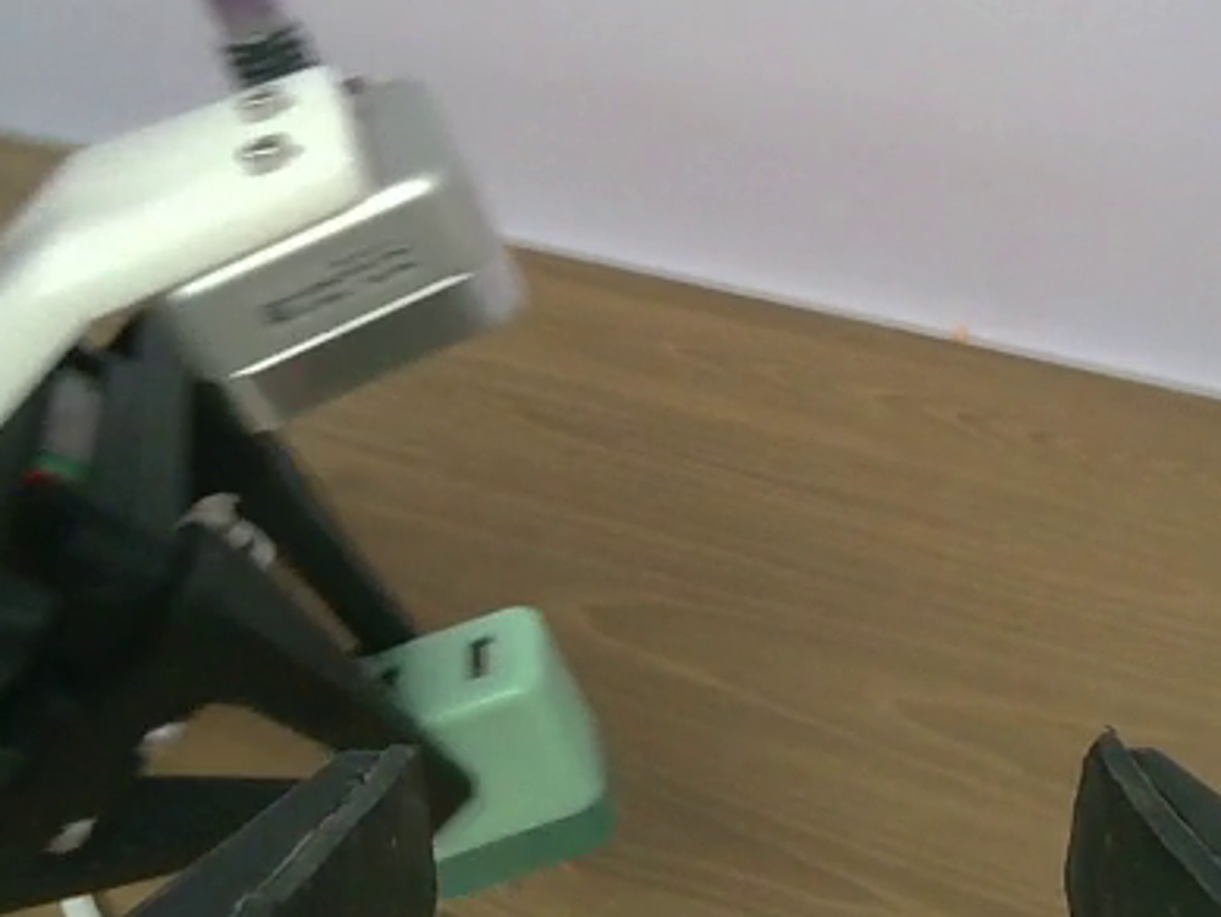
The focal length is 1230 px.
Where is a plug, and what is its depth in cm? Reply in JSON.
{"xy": [494, 742], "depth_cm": 21.8}
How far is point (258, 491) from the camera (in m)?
0.215
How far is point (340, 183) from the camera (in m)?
0.146
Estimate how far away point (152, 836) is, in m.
0.187
